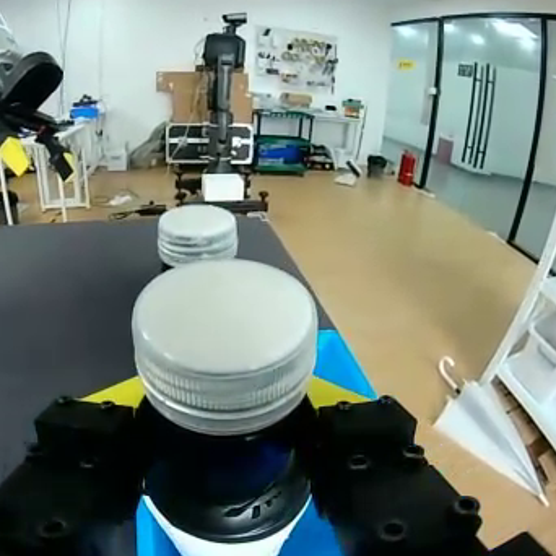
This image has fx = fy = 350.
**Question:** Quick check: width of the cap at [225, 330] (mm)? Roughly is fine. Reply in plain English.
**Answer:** The real width of the cap at [225, 330] is roughly 41 millimetres.

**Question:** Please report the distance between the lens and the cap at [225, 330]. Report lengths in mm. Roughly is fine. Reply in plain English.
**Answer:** Looking through the camera, the cap at [225, 330] is about 73 millimetres away.

